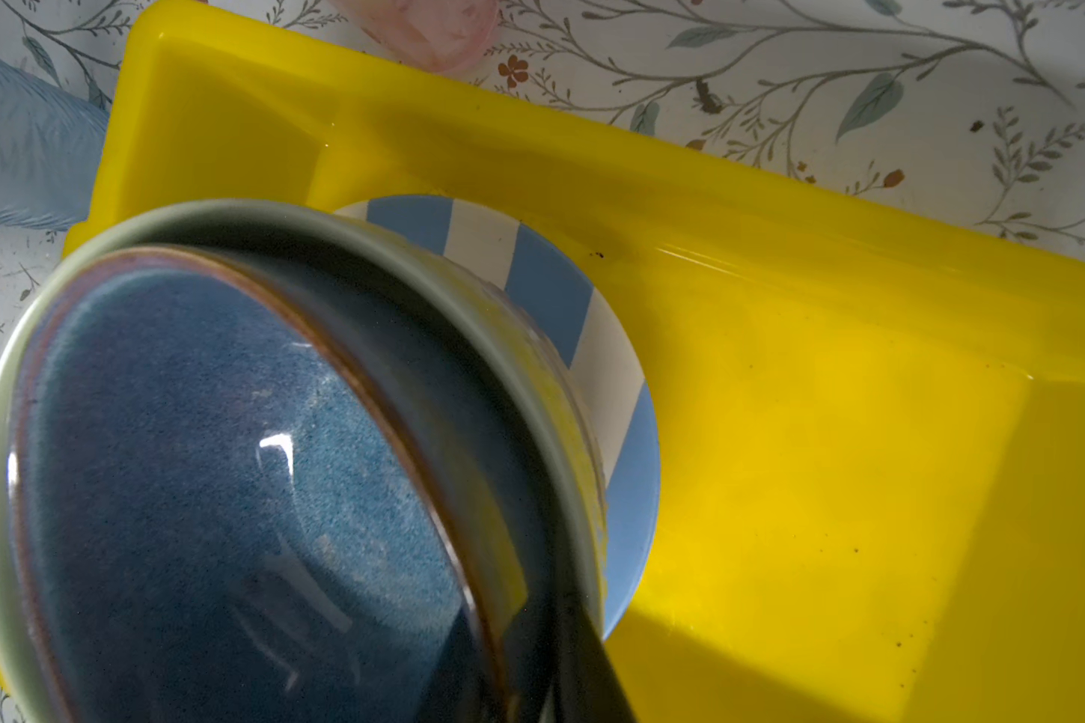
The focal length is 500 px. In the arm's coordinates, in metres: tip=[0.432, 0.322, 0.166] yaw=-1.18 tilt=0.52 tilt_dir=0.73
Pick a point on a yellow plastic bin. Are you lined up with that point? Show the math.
Yellow plastic bin: at (952, 596)
Where the gripper would land: (579, 452)
Offset right in the image ≈ 0.157 m
Offset up in the image ≈ -0.053 m
Image right, in the arm's axes = (cos(yaw), sin(yaw)) = (cos(-1.18), sin(-1.18)) = (0.381, -0.925)
Image up, in the arm's axes = (-sin(yaw), cos(yaw)) = (0.925, 0.381)
Move = offset right × image right + offset up × image up = 0.157 × (0.381, -0.925) + (-0.053) × (0.925, 0.381) = (0.011, -0.165) m
Goal = tip + move = (0.432, 0.322) + (0.011, -0.165) = (0.443, 0.157) m
Length of the move = √(0.011² + (-0.165)²) = 0.165 m
Lined up (within 0.02 m)? 0.165 ≥ 0.02, so no
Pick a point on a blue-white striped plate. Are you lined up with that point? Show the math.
Blue-white striped plate: at (463, 231)
Where the gripper would land: (579, 452)
Offset right in the image ≈ -0.043 m
Offset up in the image ≈ 0.091 m
Image right, in the arm's axes = (cos(yaw), sin(yaw)) = (cos(-1.18), sin(-1.18)) = (0.381, -0.925)
Image up, in the arm's axes = (-sin(yaw), cos(yaw)) = (0.925, 0.381)
Move = offset right × image right + offset up × image up = -0.043 × (0.381, -0.925) + 0.091 × (0.925, 0.381) = (0.068, 0.074) m
Goal = tip + move = (0.432, 0.322) + (0.068, 0.074) = (0.500, 0.396) m
Length of the move = √(0.068² + 0.074²) = 0.100 m
Lined up (within 0.02 m)? 0.100 ≥ 0.02, so no
